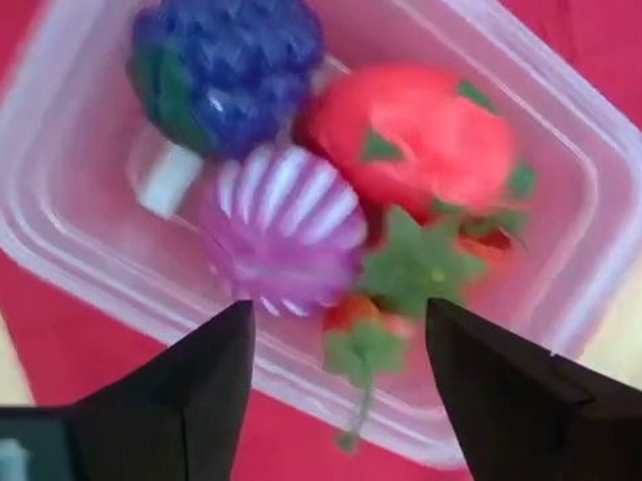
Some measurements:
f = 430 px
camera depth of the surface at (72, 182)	12.3 cm
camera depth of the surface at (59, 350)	15.6 cm
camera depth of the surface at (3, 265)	14.7 cm
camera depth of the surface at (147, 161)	15.2 cm
